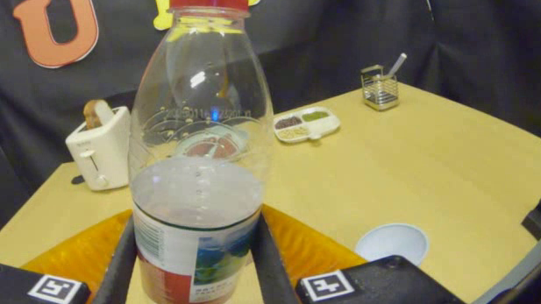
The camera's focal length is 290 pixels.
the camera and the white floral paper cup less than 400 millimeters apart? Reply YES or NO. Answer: I can't find the white floral paper cup in this picture.
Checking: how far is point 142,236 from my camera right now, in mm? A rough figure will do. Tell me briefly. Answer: Its depth is about 108 millimeters.
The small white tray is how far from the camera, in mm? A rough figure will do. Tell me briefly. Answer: About 670 millimeters.
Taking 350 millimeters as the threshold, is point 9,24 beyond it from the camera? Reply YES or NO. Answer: YES.
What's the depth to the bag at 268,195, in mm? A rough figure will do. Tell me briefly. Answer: This photo doesn't show any bag.
